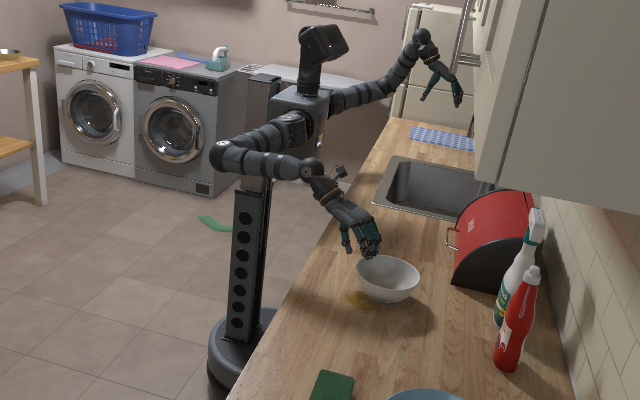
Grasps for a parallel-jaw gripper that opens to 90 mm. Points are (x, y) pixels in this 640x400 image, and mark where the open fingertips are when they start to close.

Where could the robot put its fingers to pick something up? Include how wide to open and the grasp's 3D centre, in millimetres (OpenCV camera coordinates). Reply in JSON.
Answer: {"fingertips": [[512, 278], [549, 288]], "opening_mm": 68, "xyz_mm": [398, 157, 1023]}

